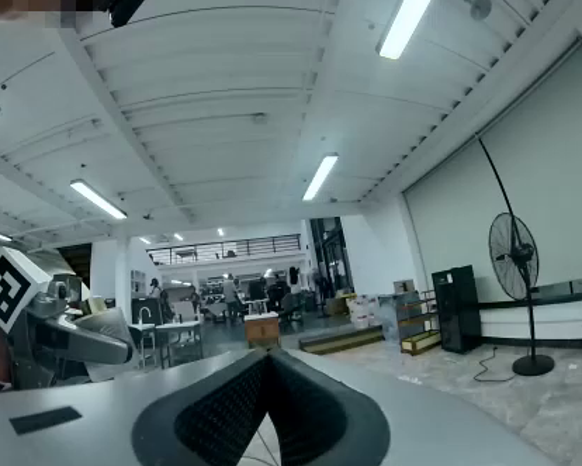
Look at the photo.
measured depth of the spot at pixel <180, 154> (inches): 94.4
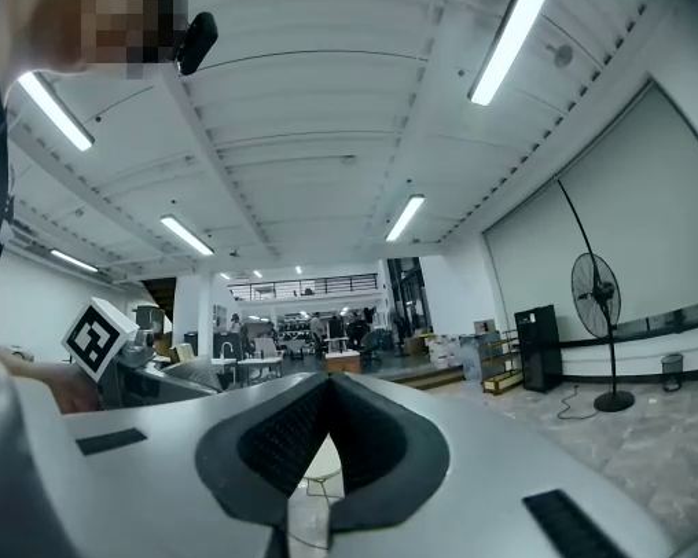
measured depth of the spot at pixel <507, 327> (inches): 128.7
